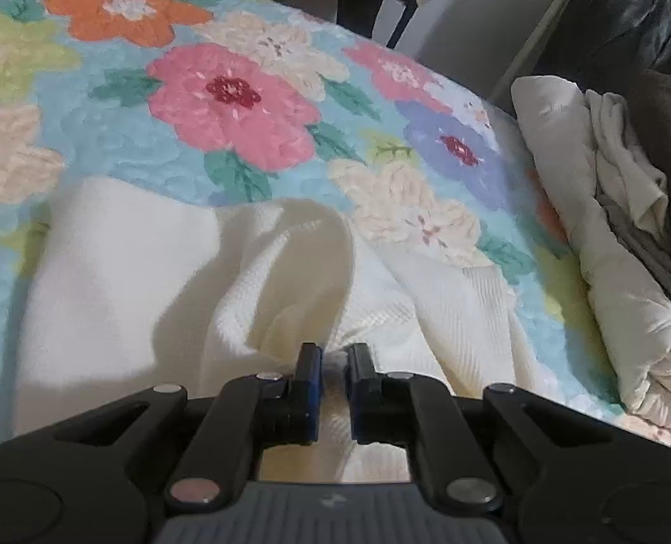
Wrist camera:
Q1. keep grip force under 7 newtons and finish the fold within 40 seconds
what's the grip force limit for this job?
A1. under 7 newtons

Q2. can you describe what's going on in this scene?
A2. a black two-fingered gripper is at a piece of cream ribbed fabric lying on a light blue cover with big colourful flowers. off to the right there's a puffy off-white bundle with some beige and grey cloth by it.

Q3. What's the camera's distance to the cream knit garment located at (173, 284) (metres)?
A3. 0.195 m

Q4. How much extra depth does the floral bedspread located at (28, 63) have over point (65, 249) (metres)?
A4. 0.103 m

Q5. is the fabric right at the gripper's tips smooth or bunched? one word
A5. bunched

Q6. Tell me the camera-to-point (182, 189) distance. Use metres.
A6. 0.272 m

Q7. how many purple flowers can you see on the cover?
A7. just one

